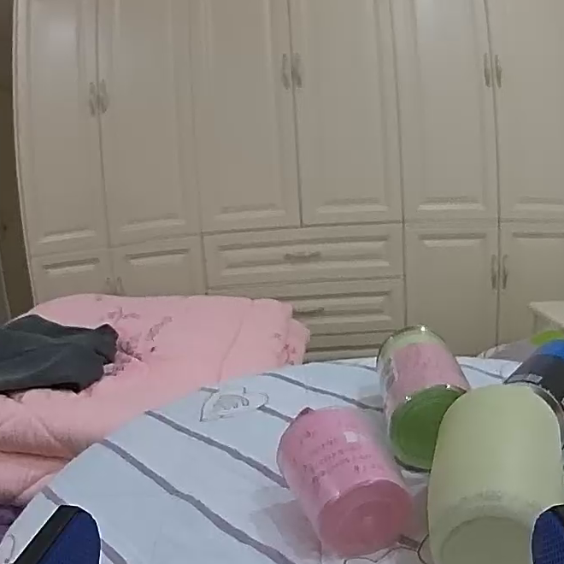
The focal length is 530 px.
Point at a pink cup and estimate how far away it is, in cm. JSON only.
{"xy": [340, 472], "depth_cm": 26.9}
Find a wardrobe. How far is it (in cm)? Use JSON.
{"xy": [297, 74], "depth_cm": 180.3}
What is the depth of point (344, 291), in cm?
206.4
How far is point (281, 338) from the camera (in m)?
1.388
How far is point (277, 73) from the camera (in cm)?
180.1
